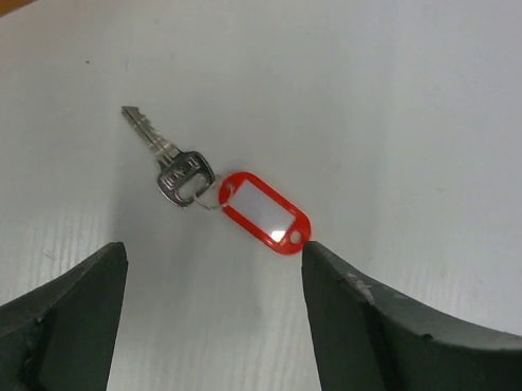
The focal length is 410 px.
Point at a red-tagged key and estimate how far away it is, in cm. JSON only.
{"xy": [250, 203], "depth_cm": 18.9}
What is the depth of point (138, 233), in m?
0.182
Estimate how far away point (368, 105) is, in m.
0.200
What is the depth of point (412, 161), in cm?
20.2
